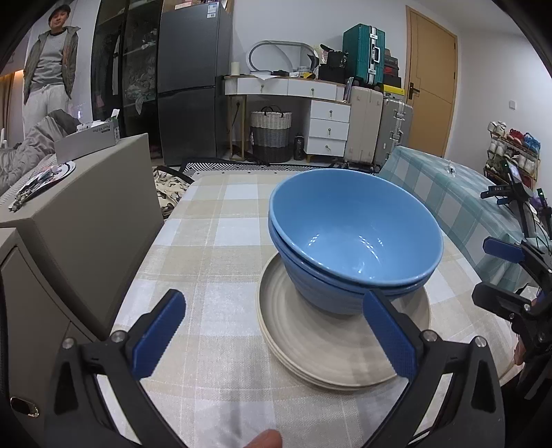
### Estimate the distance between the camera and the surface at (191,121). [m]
Roughly 1.457 m.

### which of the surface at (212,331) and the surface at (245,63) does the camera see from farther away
The surface at (245,63), by depth.

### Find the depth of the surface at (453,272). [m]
I'd estimate 0.275 m.

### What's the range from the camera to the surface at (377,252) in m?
Somewhere near 0.220 m.

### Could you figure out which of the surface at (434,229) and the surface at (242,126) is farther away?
The farther one is the surface at (242,126).

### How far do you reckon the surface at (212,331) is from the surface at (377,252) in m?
The distance is about 0.204 m.

